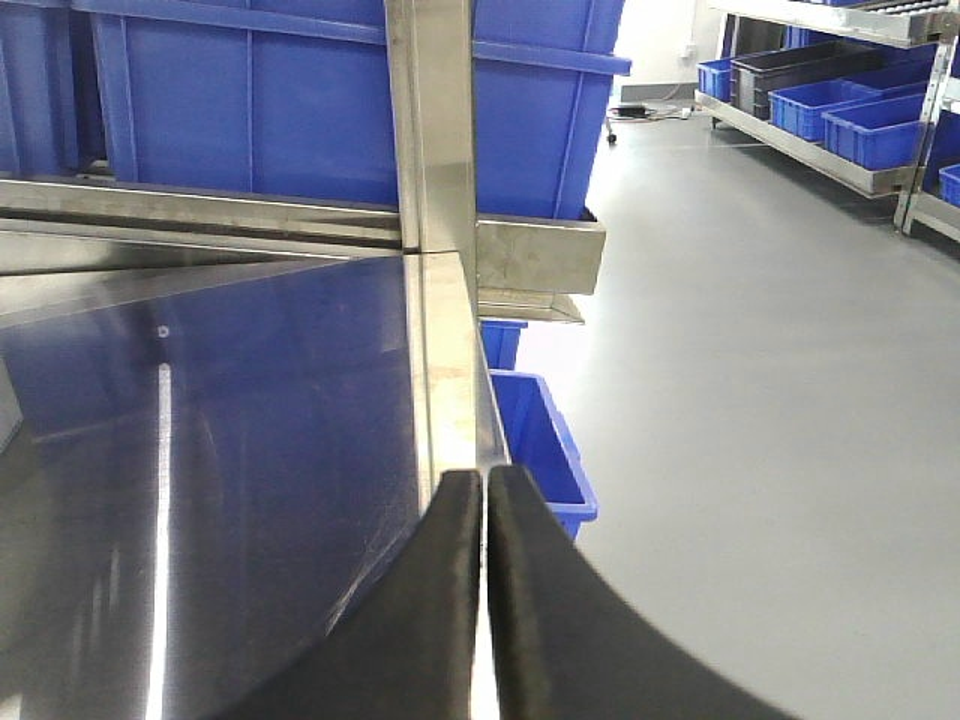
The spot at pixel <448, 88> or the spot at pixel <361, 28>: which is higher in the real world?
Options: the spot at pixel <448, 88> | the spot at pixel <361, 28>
the spot at pixel <361, 28>
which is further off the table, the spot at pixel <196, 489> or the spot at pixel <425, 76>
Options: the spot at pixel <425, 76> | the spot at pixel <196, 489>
the spot at pixel <425, 76>
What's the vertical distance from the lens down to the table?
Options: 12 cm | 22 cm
22 cm
